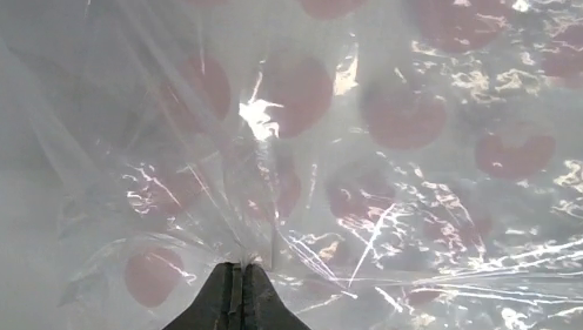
**Question:** Tell me the distance from the viewpoint to the point at (84, 48). Measure in millimeters. Number only.
**Answer:** 166

**Question:** So how far is the point at (495, 172) from the point at (126, 66), in millimeters? Number only.
**Answer:** 157

**Question:** I want to know how far the point at (1, 44) is from the camera. Measure in millimeters. Number only.
**Answer:** 160

**Question:** Kindly provide the distance between the point at (324, 294) and the point at (84, 48). Measure in millimeters. Number only.
**Answer:** 164

**Question:** Need depth of the point at (495, 172) from the camera. Measure in millimeters. Number only.
**Answer:** 226

**Question:** Need depth of the point at (268, 143) from the camera. Measure in millimeters. Number only.
**Answer:** 204

